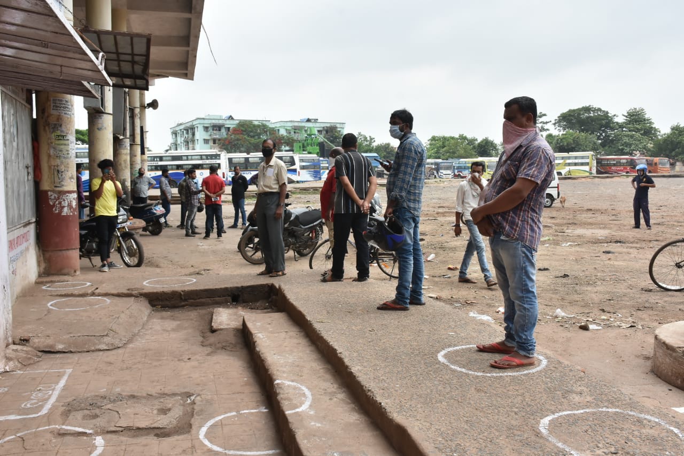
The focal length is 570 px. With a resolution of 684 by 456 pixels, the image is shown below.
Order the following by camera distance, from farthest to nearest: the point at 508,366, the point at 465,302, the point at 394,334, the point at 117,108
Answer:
the point at 117,108, the point at 465,302, the point at 394,334, the point at 508,366

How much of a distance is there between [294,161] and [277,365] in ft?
152

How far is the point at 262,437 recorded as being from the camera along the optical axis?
3320mm

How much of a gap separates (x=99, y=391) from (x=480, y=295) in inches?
190

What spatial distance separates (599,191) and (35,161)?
33877 millimetres

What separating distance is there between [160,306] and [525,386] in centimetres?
454

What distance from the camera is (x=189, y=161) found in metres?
43.7

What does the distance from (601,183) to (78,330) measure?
46.1 m

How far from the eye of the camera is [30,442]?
3.16 meters

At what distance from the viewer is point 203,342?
525 cm

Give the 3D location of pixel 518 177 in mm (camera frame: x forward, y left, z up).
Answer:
(3379, -1048, 301)

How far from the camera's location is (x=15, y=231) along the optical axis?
630 cm

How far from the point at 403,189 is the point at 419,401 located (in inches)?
91.7

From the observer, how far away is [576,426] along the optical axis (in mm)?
2641

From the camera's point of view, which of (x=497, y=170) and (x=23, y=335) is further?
(x=23, y=335)

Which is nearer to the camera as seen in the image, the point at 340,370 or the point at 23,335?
the point at 340,370

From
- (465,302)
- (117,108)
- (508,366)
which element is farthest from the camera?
(117,108)

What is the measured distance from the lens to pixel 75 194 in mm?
7594

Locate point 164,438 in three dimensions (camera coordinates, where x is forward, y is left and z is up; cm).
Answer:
(332, 103, -122)

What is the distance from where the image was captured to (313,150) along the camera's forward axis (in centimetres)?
7669

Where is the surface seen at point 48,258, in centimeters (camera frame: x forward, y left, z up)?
(741, 382, -40)

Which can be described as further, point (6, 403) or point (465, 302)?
point (465, 302)

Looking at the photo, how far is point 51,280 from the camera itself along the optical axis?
718 cm
